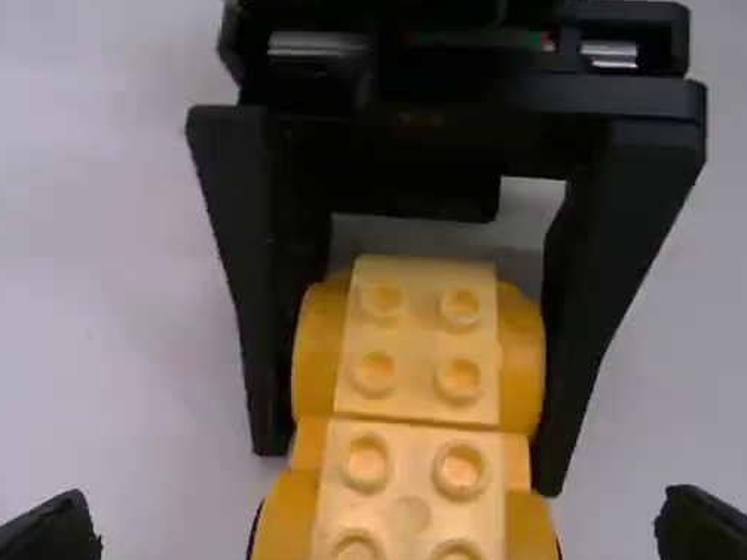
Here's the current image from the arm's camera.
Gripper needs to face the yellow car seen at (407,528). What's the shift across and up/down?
0.2 inches to the right; 0.3 inches down
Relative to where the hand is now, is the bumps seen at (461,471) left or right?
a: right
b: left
a: right
